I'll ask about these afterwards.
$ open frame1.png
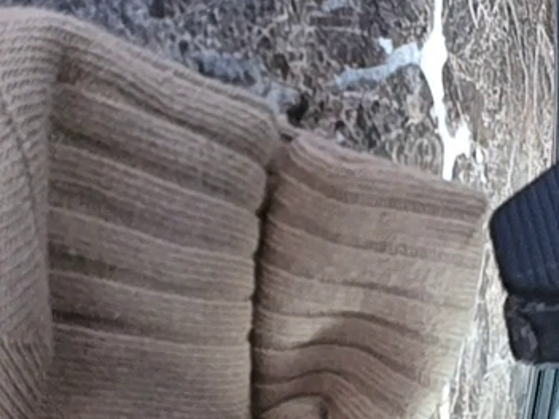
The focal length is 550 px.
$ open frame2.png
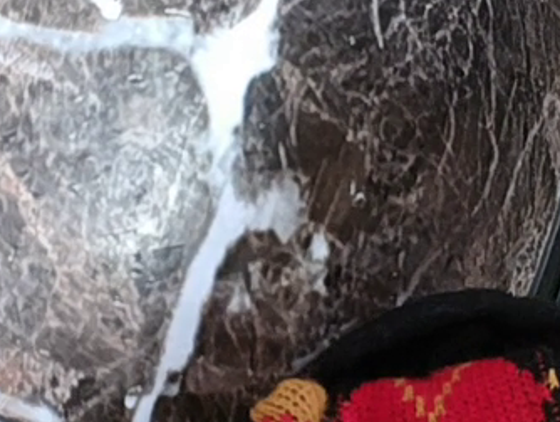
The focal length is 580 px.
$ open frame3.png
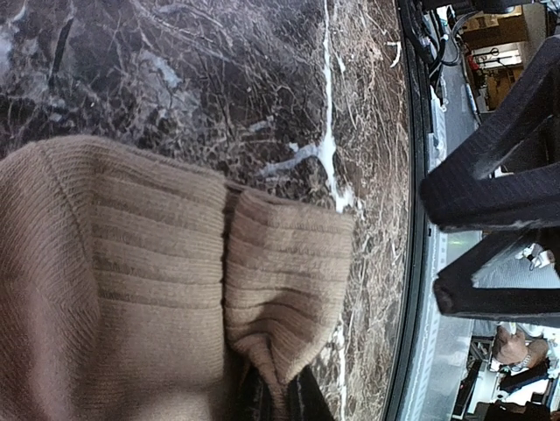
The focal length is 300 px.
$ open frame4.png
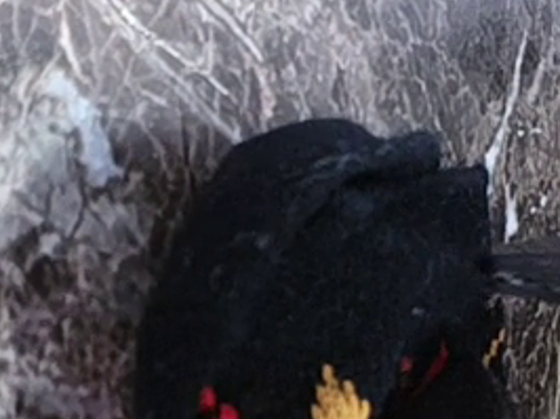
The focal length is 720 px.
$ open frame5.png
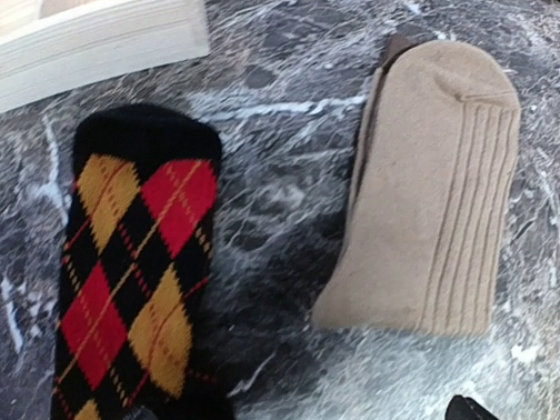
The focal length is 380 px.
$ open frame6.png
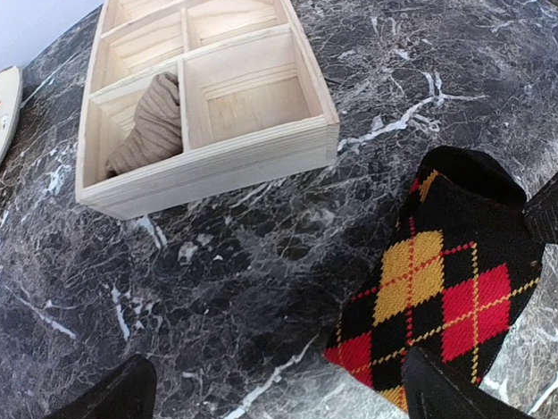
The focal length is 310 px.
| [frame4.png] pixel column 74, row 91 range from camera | 8.5 cm |
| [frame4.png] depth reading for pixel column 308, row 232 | 9.0 cm |
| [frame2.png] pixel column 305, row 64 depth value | 10.1 cm |
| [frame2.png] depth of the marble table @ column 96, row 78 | 8.1 cm |
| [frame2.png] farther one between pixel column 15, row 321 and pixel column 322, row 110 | pixel column 322, row 110 |
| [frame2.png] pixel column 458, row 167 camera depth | 12.9 cm |
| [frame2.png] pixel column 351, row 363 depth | 10.6 cm |
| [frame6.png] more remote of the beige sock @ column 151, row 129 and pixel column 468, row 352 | the beige sock @ column 151, row 129 |
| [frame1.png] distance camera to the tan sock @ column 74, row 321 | 6.2 cm |
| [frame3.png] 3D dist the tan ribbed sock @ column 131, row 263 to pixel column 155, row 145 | 3.5 cm |
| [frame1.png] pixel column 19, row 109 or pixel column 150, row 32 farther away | pixel column 150, row 32 |
